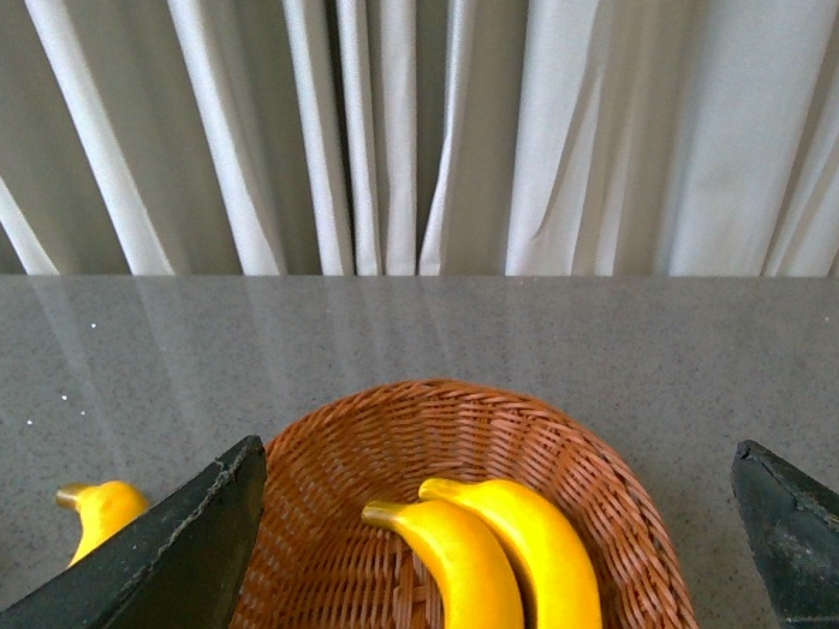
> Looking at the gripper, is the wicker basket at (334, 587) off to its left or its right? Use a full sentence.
Compared with the jaws, the wicker basket at (334, 587) is off to the left.
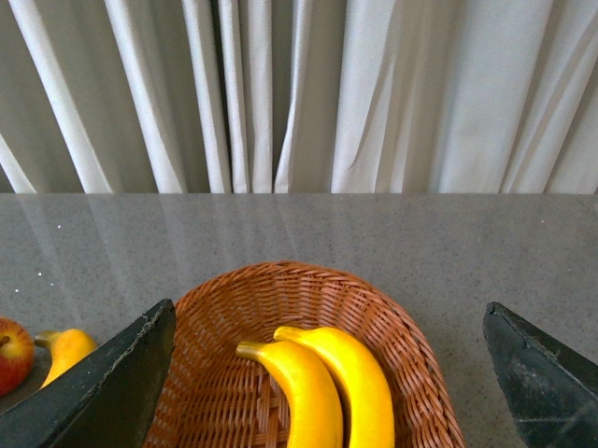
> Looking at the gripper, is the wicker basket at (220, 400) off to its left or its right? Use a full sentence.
Compared with the jaws, the wicker basket at (220, 400) is off to the left.
